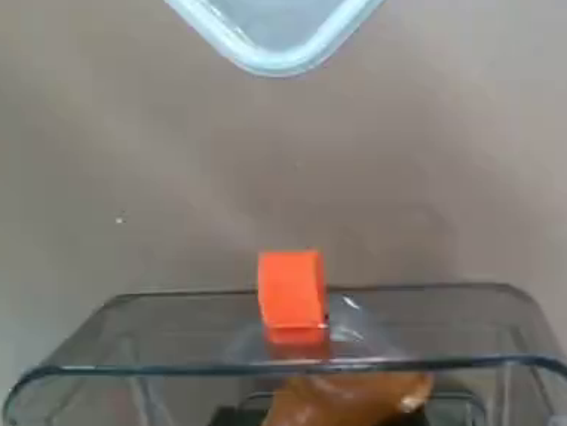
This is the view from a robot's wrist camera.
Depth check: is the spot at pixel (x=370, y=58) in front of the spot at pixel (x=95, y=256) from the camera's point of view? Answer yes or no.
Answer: Yes
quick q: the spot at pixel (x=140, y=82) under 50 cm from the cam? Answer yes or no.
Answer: Yes
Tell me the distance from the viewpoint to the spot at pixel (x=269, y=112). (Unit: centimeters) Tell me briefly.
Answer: Around 24.6 cm.
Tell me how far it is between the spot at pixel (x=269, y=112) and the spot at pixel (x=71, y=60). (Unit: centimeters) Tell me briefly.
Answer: It's about 8.5 cm.
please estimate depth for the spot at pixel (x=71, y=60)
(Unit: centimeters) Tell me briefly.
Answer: The spot at pixel (x=71, y=60) sits about 25.6 cm away.
